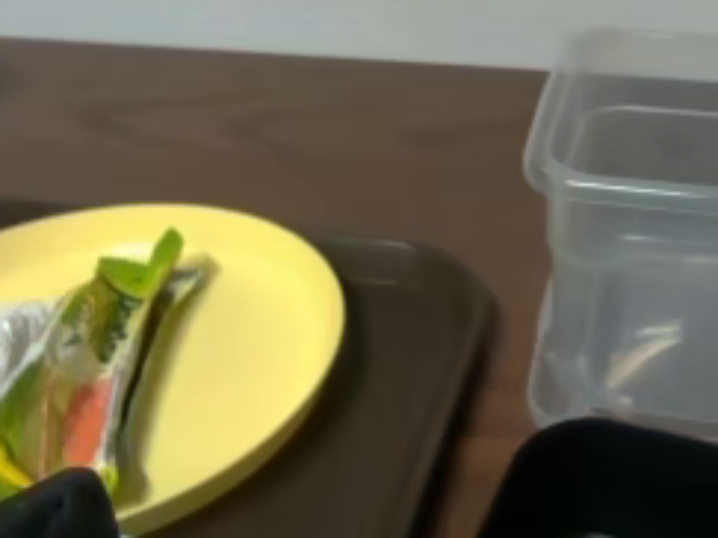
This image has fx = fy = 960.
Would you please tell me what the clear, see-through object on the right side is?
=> It is a clear plastic container.
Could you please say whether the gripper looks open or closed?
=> The gripper looks open, with its two dark fingers far apart at the bottom corners.
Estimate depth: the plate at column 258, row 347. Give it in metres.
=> 0.387 m
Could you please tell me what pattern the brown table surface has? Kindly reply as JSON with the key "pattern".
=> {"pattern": "wood grain"}
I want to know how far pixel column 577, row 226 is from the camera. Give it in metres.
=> 0.293 m
